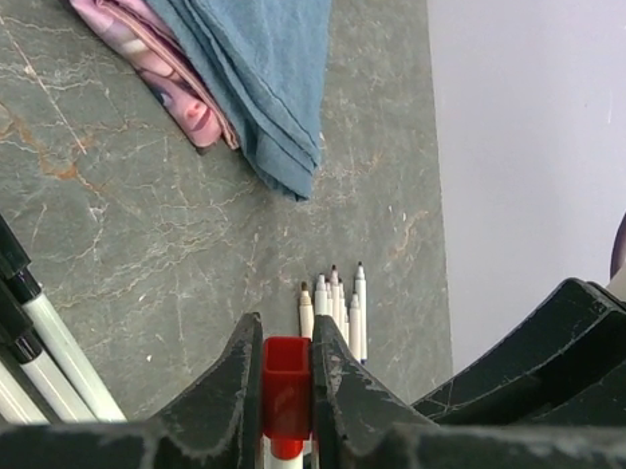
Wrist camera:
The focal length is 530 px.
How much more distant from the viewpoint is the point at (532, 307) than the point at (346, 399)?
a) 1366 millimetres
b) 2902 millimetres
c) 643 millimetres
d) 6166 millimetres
c
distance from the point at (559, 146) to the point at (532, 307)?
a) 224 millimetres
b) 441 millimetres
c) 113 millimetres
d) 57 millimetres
a
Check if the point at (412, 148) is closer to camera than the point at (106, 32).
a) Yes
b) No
b
